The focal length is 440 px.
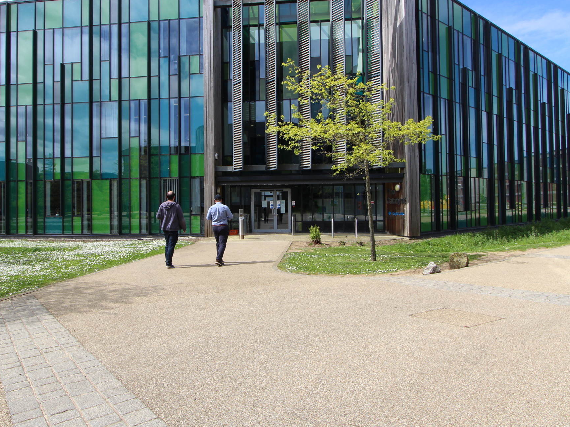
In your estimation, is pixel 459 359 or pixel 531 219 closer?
pixel 459 359

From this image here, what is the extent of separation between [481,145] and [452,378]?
28404 millimetres

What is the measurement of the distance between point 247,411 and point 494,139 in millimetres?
31975

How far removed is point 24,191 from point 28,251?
34.5 ft

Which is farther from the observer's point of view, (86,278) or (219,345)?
(86,278)

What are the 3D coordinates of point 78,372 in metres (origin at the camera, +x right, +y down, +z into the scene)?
(-2.02, 1.56, 4.24)

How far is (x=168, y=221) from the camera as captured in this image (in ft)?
38.1

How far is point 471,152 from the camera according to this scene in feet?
92.5

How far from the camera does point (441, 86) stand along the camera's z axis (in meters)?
25.6

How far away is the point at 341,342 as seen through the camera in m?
5.07

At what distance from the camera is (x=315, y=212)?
81.2 feet

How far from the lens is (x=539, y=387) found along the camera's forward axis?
3.85m

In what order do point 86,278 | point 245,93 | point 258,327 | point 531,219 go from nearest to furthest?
point 258,327 < point 86,278 < point 245,93 < point 531,219

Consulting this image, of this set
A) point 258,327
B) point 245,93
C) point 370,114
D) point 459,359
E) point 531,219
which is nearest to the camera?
point 459,359

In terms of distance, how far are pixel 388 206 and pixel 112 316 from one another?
20.3m

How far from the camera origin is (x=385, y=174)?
22966mm

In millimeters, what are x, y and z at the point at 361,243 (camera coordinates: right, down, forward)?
(3080, 1198, 18036)

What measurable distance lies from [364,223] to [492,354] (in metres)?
20.7

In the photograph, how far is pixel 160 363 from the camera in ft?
14.7

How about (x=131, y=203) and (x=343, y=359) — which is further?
(x=131, y=203)

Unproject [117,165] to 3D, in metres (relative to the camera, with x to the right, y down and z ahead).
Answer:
(-9.49, -2.72, 24.17)

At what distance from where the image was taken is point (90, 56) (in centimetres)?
2428

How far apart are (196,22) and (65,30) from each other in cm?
788
